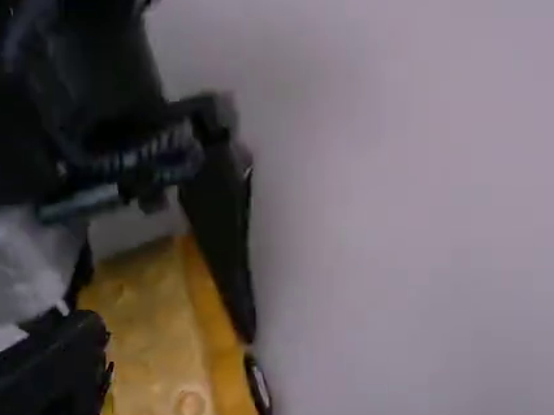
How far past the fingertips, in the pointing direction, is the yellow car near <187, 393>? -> roughly 5.1 cm
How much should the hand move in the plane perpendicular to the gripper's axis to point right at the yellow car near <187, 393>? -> left: 5.6 cm, down: 8.0 cm
